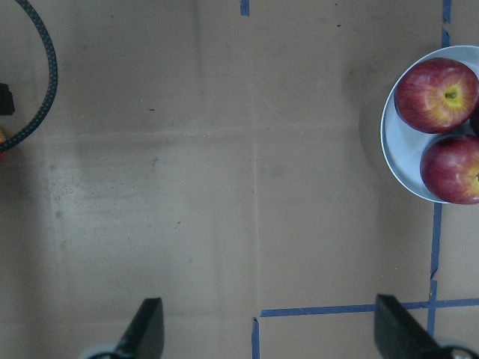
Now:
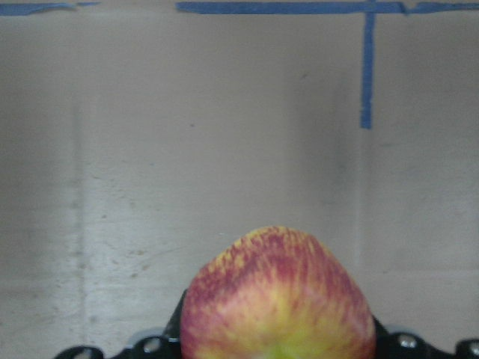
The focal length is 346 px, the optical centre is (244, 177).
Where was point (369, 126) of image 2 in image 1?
[248, 13]
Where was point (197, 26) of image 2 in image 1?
out of view
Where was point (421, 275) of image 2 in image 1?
[294, 130]
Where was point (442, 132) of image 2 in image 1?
[305, 16]
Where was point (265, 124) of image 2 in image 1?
[167, 13]
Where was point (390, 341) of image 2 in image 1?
on the gripper
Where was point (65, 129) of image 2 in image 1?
[19, 22]
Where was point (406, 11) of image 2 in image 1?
out of view
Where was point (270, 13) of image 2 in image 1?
out of view
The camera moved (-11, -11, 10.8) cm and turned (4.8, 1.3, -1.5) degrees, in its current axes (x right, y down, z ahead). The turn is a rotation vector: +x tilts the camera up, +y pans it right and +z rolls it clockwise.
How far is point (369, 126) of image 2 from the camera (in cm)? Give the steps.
Same point in image 1: (248, 13)
Lens distortion: small
With the camera's turn undone = (248, 13) rotated by (-4.8, -1.3, 1.5) degrees = (244, 47)
Disparity in x = 244 - 369 = -125 px
Pixels from centre = 244 - 244 = 0 px
Depth = (focal length · move right - pixels from centre · move ahead) / disparity = (346 · (-11) - 0 · 10.8) / (-125) = (-3806 - 0) / (-125) = -3806 / (-125) = 30.4 cm
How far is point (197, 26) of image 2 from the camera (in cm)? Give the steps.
Same point in image 1: out of view, so can't triangulate
Depth ≈ 29.2 cm
